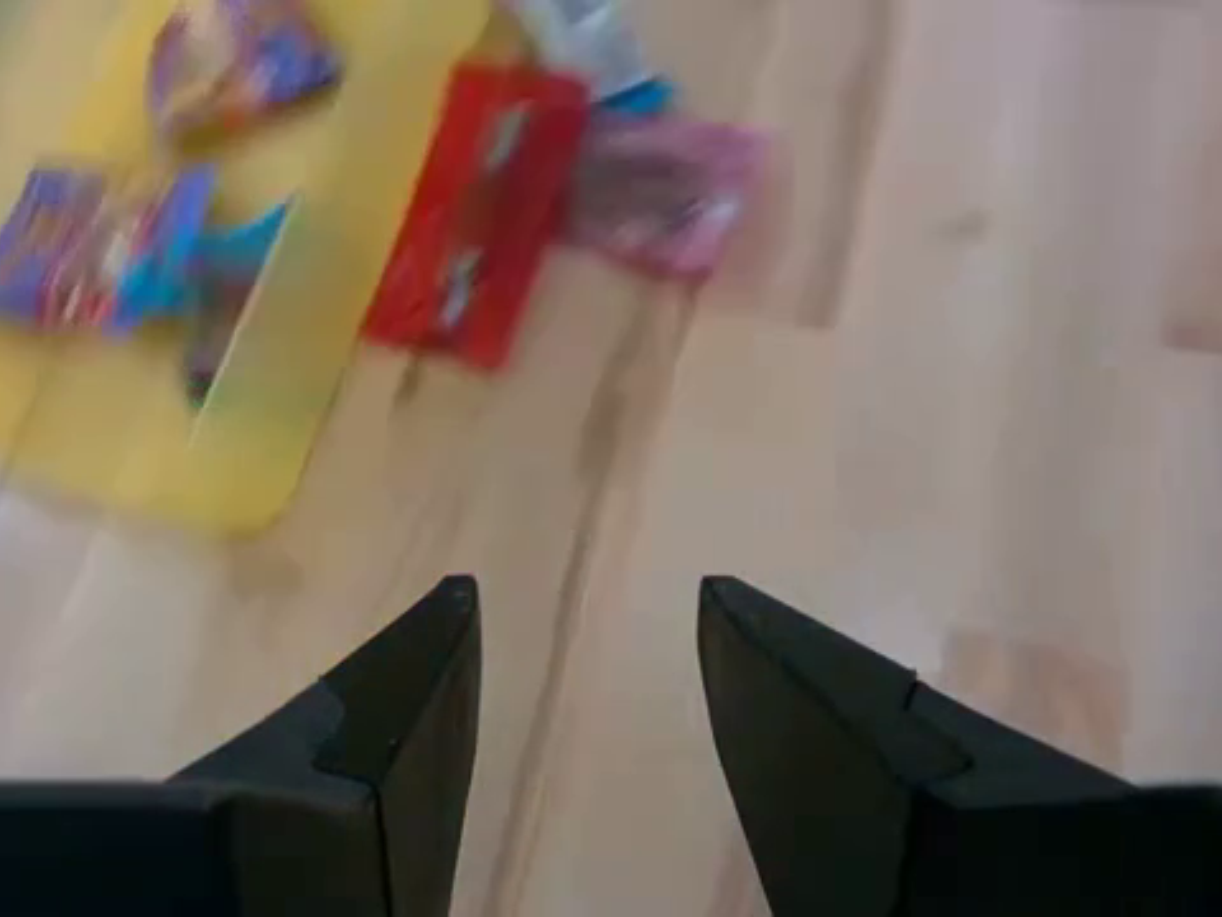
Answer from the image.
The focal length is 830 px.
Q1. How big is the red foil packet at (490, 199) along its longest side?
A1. 10.4 centimetres

